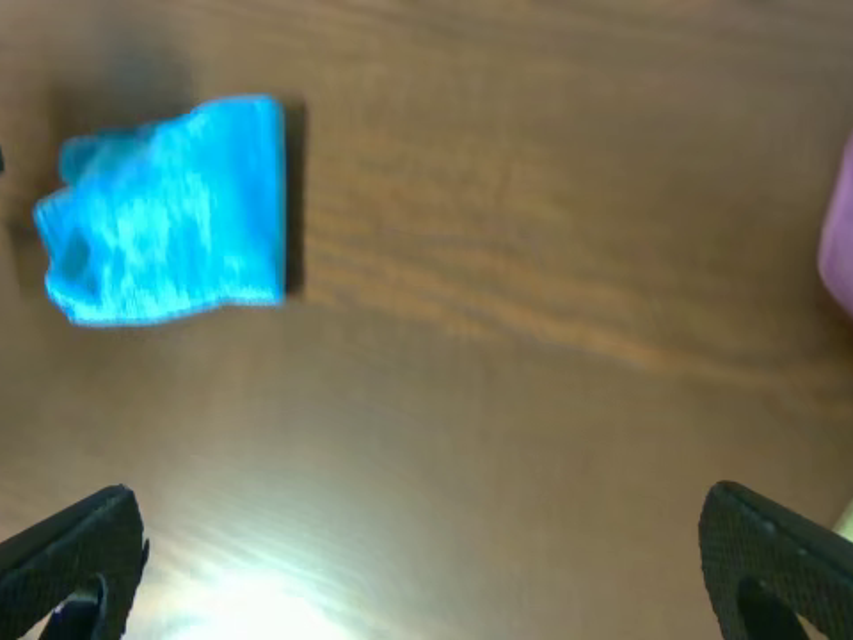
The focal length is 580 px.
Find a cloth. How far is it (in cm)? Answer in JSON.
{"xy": [162, 224], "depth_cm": 35.1}
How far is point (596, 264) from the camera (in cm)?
33.5
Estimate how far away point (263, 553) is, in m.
0.328
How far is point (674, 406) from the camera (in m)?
0.309
